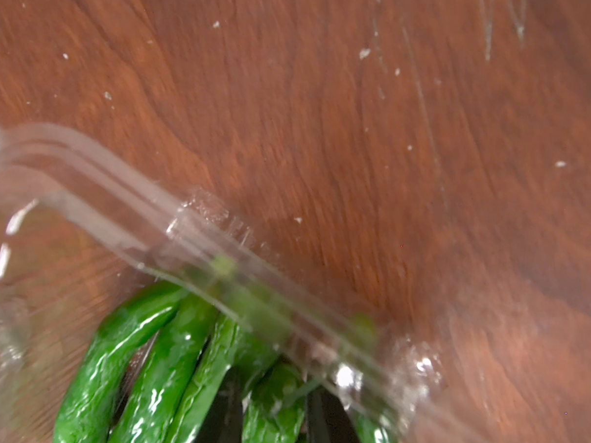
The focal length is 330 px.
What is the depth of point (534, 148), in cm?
8.2
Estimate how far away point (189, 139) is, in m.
0.102
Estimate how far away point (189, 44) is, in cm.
9.6
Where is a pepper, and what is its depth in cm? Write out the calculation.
Pixel: (134, 441)
Edges: (132, 391), (176, 409)
Span in the image = sqrt((176 - 132)^2 + (409 - 391)^2) = 48 px
Physical span: about 1.5 cm
Depth = focal length * physical span / span in the image = 330 * 1.5 / 48 = 10.3 cm
